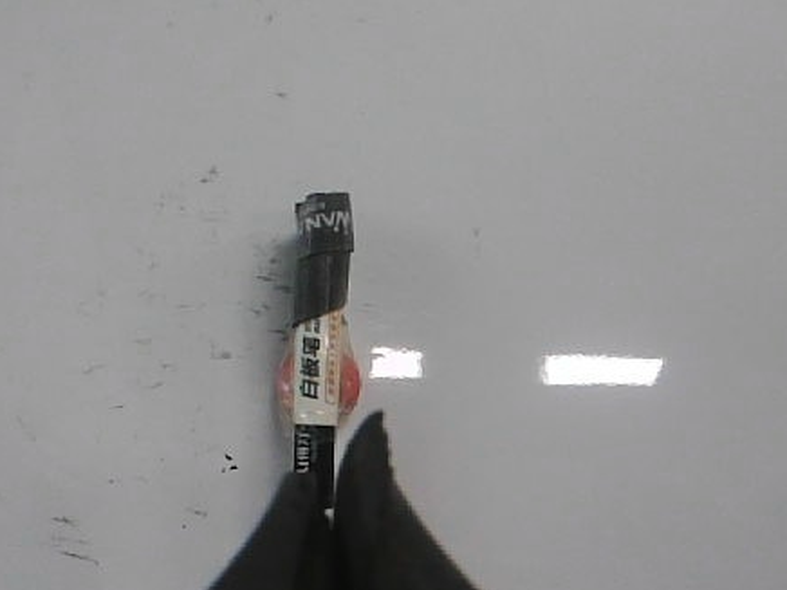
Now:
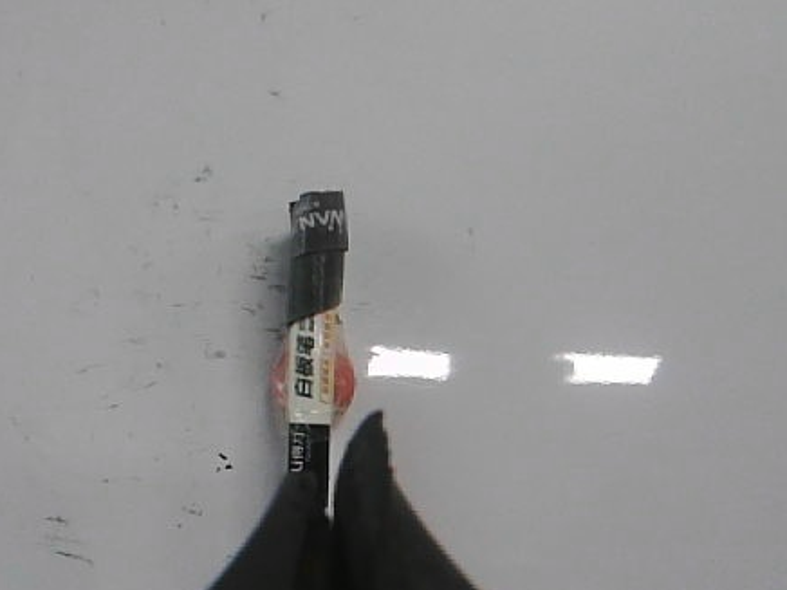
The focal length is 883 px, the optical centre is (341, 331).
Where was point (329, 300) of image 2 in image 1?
[335, 301]
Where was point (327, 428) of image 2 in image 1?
[332, 429]
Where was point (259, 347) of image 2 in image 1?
[264, 348]
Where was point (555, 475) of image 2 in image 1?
[559, 476]
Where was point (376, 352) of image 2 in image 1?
[381, 353]
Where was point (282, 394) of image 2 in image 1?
[287, 395]
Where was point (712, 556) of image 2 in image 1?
[715, 558]
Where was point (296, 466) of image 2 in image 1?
[302, 467]
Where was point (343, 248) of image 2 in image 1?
[349, 249]
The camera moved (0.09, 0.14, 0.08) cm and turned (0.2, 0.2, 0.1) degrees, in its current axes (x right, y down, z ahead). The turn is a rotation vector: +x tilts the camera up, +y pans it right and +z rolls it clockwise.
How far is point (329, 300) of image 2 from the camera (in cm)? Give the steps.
In image 1: (335, 301)
Lens distortion: small
With the camera's turn undone = (335, 301) rotated by (-0.2, -0.2, -0.1) degrees = (332, 304)
Shift in y = 304 - 300 = 4 px, too small to triangulate
Depth by eye ≈ 30.0 cm
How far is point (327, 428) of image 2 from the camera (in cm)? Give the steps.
In image 1: (332, 429)
Lens distortion: small
With the camera's turn undone = (332, 429) rotated by (-0.2, -0.2, -0.1) degrees = (329, 432)
Shift in y = 432 - 428 = 4 px, too small to triangulate
Depth by eye ≈ 30.0 cm
